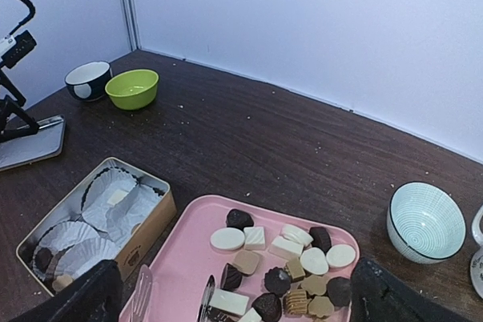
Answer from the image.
tool tip to the pink rectangular tray seen at (187, 259): 22.2 centimeters
left or right from the fingertips to the box seen at (147, 232): left
the box seen at (147, 232) forward distance from tips along the gripper's pointing direction: 15.4 centimeters
